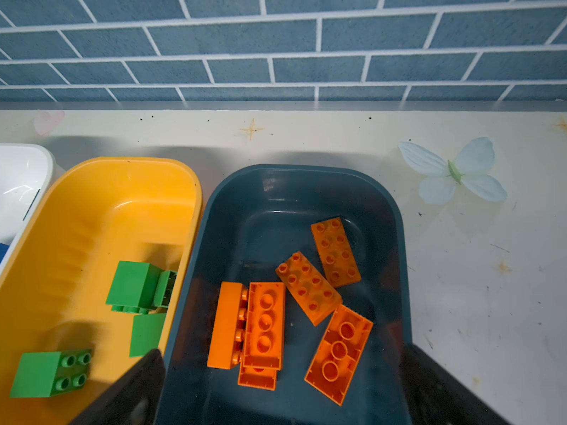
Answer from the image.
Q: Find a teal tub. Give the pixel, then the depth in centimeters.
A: (301, 169), 21.7 centimeters
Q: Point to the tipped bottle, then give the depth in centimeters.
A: Not visible
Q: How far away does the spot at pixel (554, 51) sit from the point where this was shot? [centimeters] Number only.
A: 28.2
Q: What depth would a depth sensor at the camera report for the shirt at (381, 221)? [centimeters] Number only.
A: Shirt not found
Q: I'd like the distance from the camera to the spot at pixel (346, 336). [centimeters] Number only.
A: 19.9
